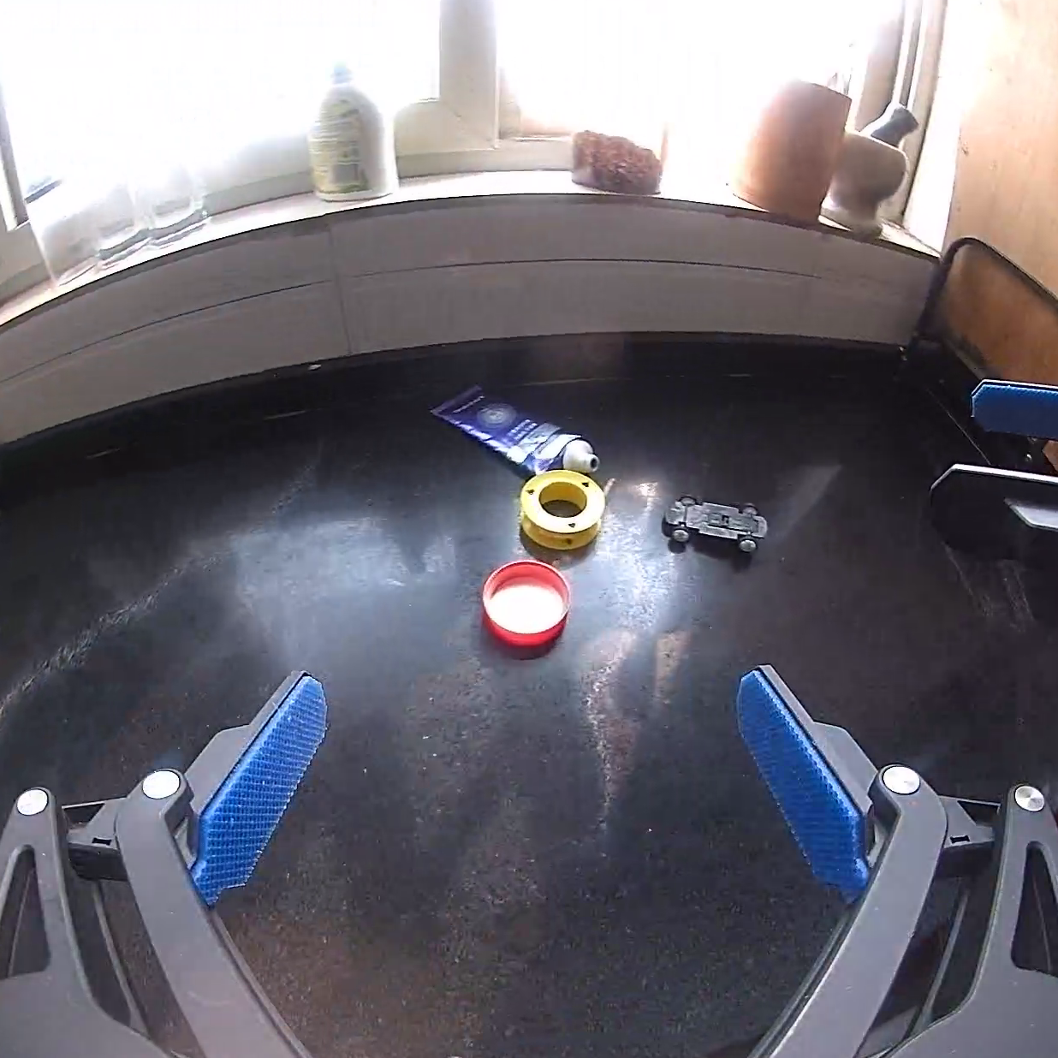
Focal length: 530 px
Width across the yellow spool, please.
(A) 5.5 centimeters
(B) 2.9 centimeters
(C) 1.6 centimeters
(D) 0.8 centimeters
A
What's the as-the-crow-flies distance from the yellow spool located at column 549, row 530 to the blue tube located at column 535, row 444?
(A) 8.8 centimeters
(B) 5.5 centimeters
A
